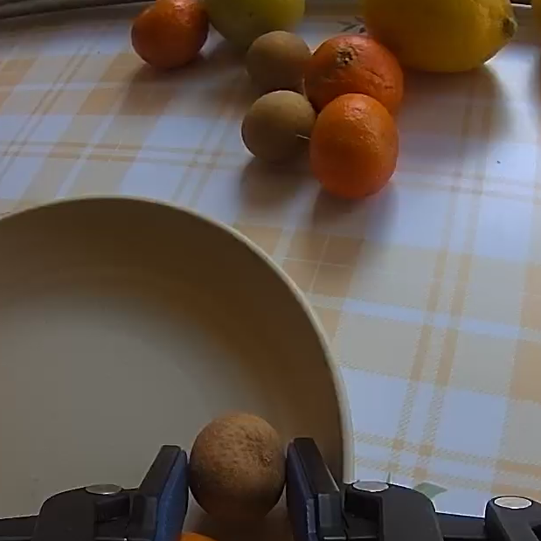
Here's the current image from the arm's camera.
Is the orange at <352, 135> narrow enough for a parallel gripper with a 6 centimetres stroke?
yep

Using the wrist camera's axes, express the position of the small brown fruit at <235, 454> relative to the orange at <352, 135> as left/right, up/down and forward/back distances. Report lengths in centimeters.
left by 3.8 / down by 8.7 / back by 7.4

